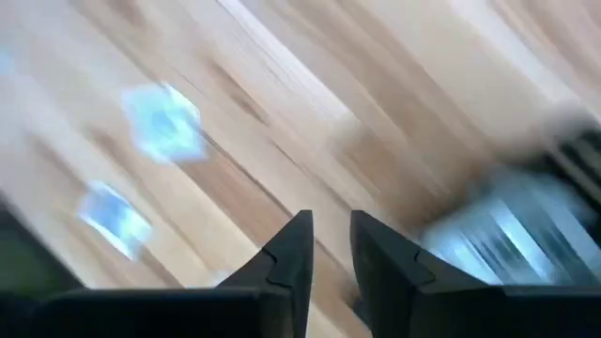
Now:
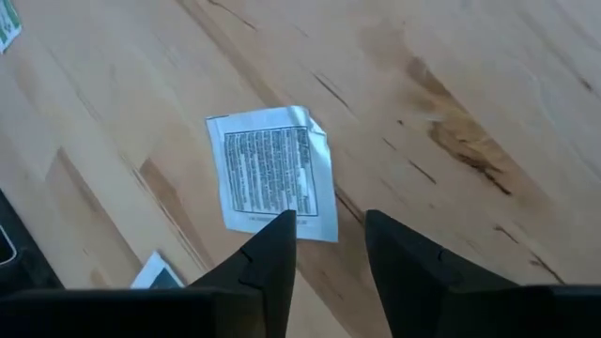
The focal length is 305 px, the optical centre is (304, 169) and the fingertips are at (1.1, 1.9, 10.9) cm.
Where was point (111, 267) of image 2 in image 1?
[62, 197]
